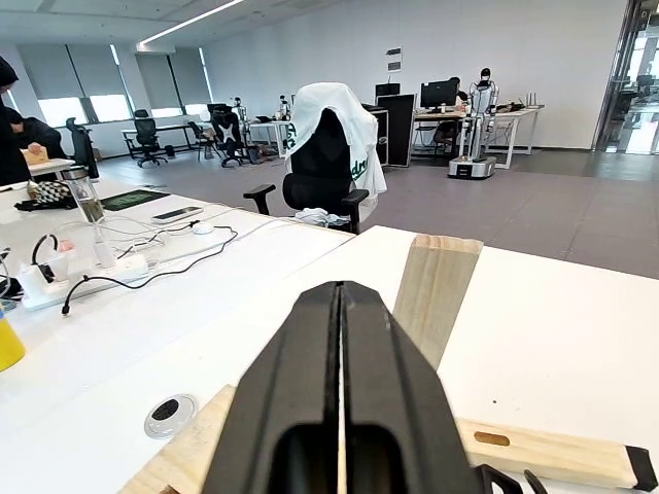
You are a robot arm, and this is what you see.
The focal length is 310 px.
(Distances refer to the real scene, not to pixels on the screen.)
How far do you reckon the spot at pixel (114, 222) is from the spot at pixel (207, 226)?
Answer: 270 millimeters.
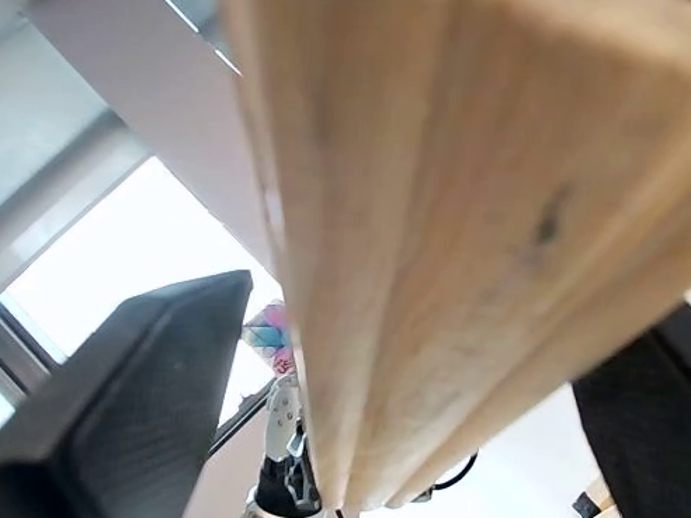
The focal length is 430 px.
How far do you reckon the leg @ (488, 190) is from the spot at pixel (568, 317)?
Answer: 24 millimeters.
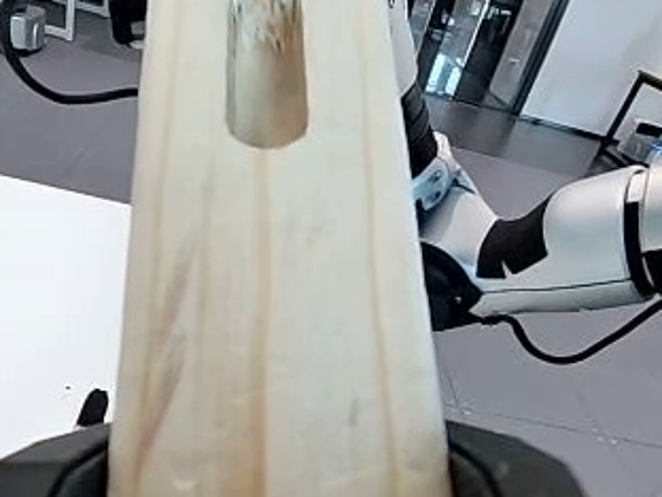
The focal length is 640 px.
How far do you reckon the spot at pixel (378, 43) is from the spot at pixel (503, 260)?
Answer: 290 millimeters.
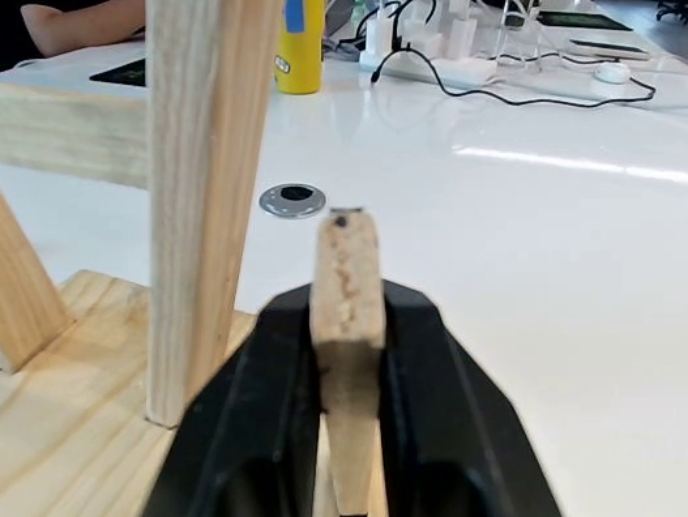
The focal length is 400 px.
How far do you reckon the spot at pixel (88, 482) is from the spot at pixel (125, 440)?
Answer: 17 millimeters.
